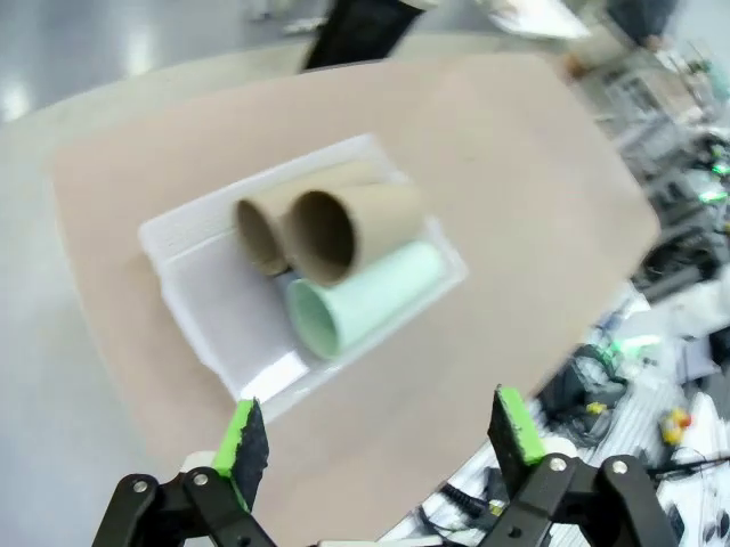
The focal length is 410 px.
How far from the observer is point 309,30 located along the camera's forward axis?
1.88 metres

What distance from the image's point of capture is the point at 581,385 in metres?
0.75

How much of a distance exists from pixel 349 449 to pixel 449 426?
0.13 meters

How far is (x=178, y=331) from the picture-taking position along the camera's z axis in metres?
0.39

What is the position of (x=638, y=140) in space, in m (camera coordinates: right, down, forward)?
(1.578, -0.801, 1.924)

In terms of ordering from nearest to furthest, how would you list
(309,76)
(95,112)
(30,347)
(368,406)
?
(368,406) < (309,76) < (30,347) < (95,112)

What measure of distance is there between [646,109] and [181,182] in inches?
130.33

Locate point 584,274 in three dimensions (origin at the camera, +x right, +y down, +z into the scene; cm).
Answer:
(39.2, -1.0, 66.6)

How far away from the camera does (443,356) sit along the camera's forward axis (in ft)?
1.64

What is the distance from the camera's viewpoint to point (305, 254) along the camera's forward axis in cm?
39.2

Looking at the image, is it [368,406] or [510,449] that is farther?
[368,406]

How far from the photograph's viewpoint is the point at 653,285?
2185 millimetres

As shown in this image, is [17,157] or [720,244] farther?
[720,244]

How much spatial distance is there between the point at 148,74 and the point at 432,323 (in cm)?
169.8

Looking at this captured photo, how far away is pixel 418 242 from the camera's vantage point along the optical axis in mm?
461

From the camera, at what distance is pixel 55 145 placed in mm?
1215

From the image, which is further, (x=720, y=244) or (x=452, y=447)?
(x=720, y=244)

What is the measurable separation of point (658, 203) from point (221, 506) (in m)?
2.64

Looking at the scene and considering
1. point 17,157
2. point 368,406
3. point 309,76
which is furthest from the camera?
point 17,157

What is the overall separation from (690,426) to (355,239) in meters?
1.05

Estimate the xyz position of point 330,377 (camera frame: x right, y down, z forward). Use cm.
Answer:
(-3.7, 10.6, 43.7)

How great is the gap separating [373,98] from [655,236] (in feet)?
2.51

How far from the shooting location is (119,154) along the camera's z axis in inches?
16.89
